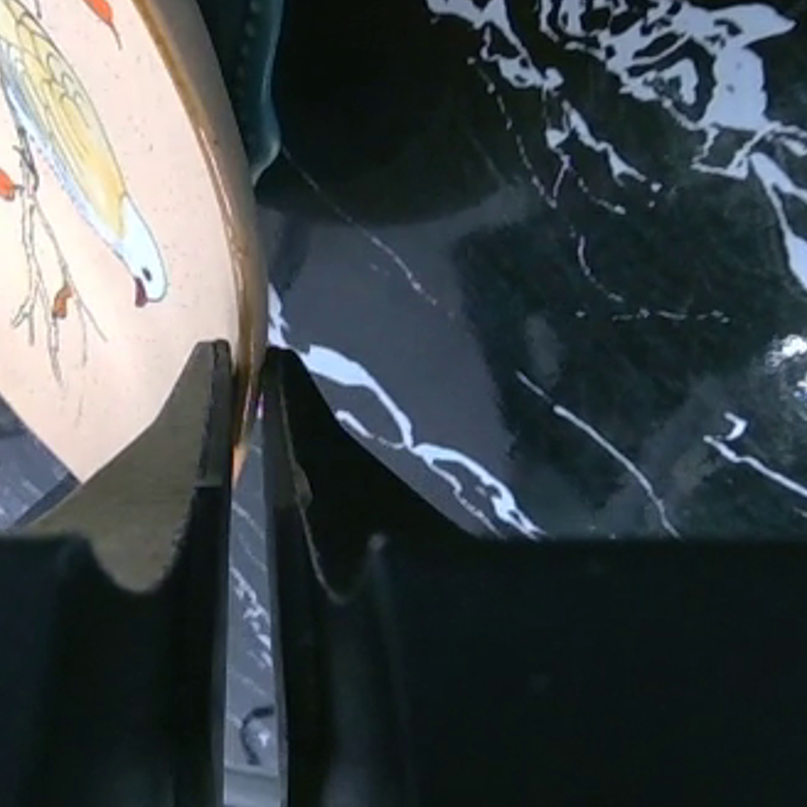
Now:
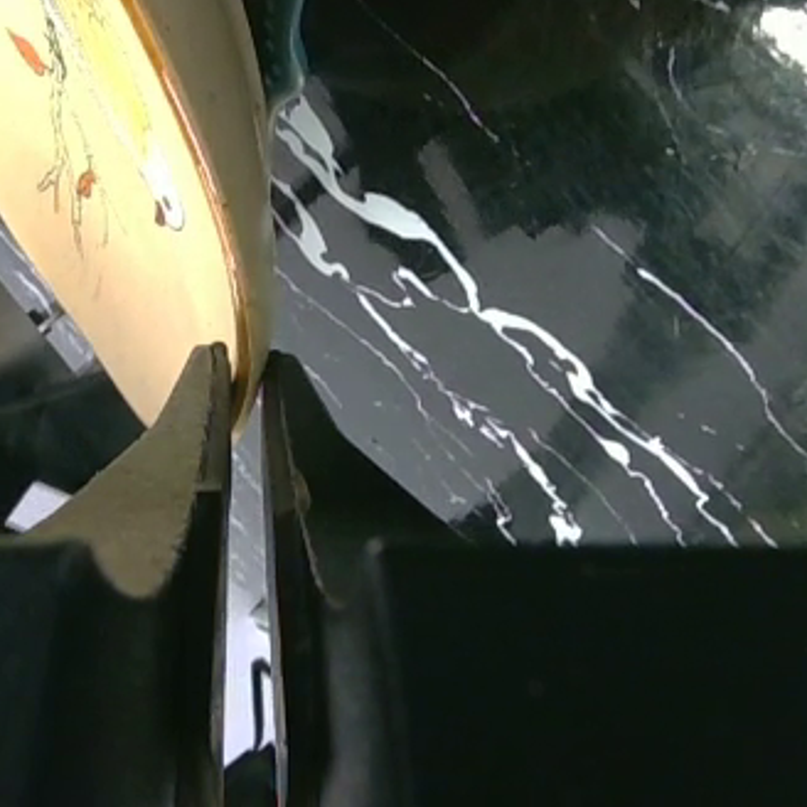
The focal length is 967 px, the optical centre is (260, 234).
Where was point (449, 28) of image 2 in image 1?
[396, 215]
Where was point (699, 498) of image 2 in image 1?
hidden
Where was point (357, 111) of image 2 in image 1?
[305, 280]
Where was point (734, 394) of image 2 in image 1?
[635, 507]
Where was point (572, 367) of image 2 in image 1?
[496, 492]
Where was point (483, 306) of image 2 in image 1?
[416, 442]
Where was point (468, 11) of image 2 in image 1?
[414, 203]
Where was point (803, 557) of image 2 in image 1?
on the gripper
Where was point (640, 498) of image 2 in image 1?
hidden
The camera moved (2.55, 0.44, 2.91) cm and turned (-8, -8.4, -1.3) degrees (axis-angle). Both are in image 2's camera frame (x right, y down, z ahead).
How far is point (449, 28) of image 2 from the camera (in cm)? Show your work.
Match in image 1: (396, 215)
Lens distortion: small
With the camera's turn undone = (396, 215) rotated by (8, 8.4, 1.3) degrees = (550, 80)
Parallax in x = 550 − 449 = 101 px
Pixels from centre = 550 − 260 = 290 px
Depth = (focal length × move right − pixels from centre × move ahead) / parallax = (967 × 2.55 − 290 × 2.91) / 101 = (2465.85 − 843.9) / 101 = 1621.95 / 101 = 16.1 cm
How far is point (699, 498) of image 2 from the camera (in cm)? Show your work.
Match in image 1: hidden, so can't triangulate
Estimated depth ≈ 19.6 cm
